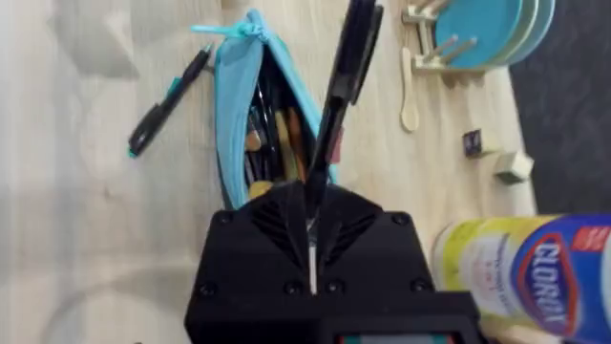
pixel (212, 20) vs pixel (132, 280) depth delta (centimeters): 6.7
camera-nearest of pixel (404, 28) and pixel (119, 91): pixel (119, 91)
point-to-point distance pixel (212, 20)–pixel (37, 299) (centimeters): 30.9
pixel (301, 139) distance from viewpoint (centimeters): 34.7
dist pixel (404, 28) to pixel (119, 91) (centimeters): 35.3
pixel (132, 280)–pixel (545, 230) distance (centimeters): 36.9
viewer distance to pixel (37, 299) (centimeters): 28.9
